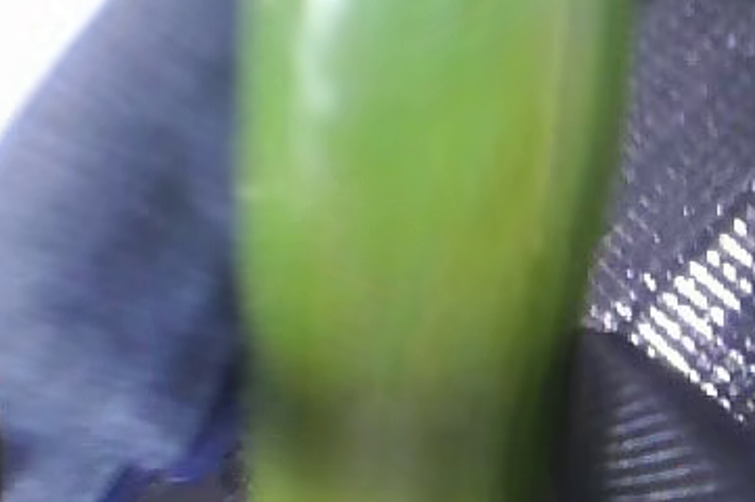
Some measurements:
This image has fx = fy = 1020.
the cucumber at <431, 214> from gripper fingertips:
3.3 cm
